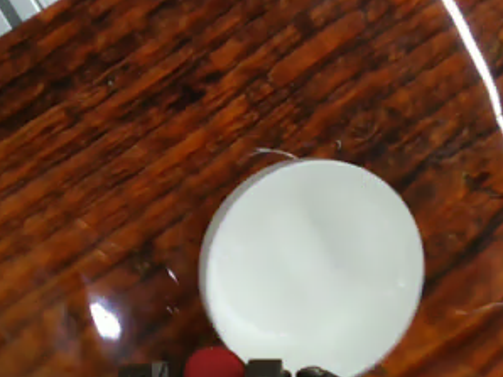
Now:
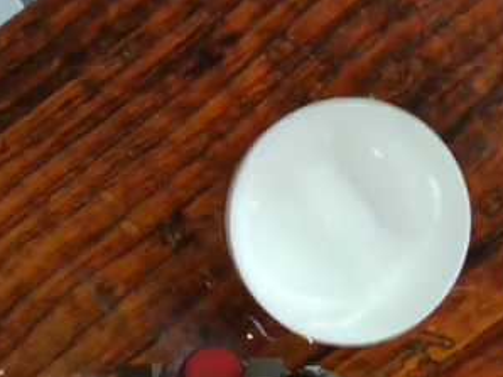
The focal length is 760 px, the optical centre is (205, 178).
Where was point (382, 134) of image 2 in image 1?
[350, 188]
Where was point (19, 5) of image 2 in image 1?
[7, 27]
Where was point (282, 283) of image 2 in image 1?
[243, 316]
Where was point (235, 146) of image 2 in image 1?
[208, 180]
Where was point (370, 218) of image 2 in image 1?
[328, 259]
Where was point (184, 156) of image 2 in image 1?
[159, 188]
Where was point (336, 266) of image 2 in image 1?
[293, 301]
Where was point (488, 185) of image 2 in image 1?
[432, 231]
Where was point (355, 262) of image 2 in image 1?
[310, 299]
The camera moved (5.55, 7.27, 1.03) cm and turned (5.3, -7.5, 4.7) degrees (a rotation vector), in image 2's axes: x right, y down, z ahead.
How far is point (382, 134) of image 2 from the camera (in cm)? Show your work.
Same point in image 1: (350, 188)
Lens distortion: small
With the camera's turn undone = (350, 188) rotated by (-5.3, 7.5, -4.7) degrees = (461, 244)
Shift in y = 244 - 134 = 110 px
Pixels from centre = 244 - 178 = 66 px
Depth = (focal length * move down - pixels from centre * move ahead) / shift = (760 * 7.27 - 66 * 1.03) / 110 = (5525.2 - 67.98) / 110 = 5457.22 / 110 = 49.6 cm
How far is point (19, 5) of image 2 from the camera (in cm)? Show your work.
Same point in image 1: (7, 27)
Lens distortion: small
With the camera's turn undone = (7, 27) rotated by (-5.3, 7.5, -4.7) degrees = (104, 114)
Shift in y = 114 - 5 = 109 px
Pixels from centre = 114 - 178 = -64 px
Depth = (focal length * move down - pixels from centre * move ahead) / shift = (760 * 7.27 - (-64) * 1.03) / 109 = (5525.2 - (-65.92)) / 109 = 5591.12 / 109 = 51.3 cm
